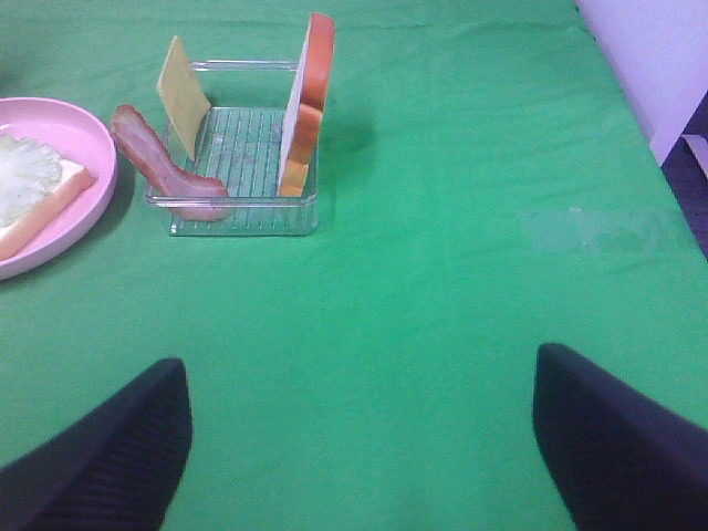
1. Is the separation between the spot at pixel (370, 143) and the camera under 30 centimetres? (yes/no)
no
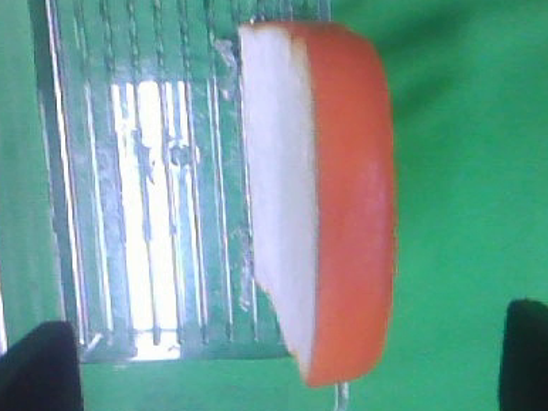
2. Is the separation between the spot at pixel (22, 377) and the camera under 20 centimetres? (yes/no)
yes
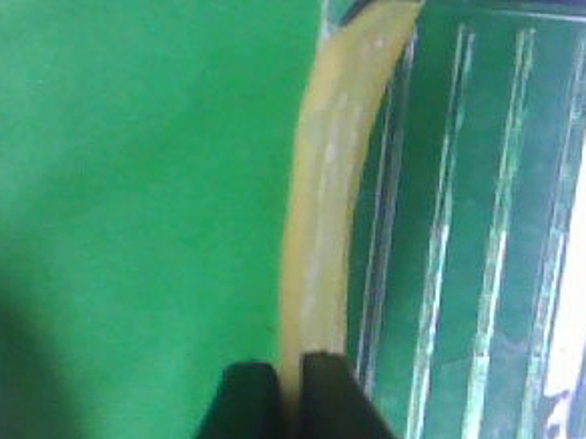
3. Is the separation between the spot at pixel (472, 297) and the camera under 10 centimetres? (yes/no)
no
